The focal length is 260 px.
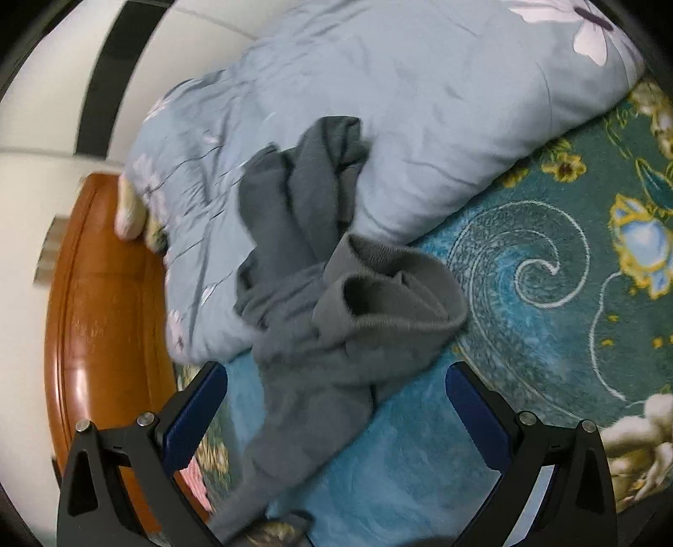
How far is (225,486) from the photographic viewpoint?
51.7 centimetres

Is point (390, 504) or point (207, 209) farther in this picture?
point (207, 209)

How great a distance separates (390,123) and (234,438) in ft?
2.008

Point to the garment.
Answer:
[337, 295]

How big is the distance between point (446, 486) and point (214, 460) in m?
0.656

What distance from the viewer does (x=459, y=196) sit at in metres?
0.181

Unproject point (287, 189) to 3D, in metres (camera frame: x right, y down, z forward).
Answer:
(-0.048, -0.098, 0.239)

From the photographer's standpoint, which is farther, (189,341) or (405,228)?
(189,341)

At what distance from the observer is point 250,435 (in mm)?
421

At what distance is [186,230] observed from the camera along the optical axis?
1.746ft

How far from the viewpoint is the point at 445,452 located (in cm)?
18.6

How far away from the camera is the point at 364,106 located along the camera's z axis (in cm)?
23.4

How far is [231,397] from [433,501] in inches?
17.17

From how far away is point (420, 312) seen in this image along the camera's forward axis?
183mm

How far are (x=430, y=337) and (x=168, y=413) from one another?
6.63 inches

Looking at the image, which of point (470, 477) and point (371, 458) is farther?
point (371, 458)

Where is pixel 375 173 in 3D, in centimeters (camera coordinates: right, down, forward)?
(3.5, -10.4, 21.6)

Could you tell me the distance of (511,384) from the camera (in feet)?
0.520
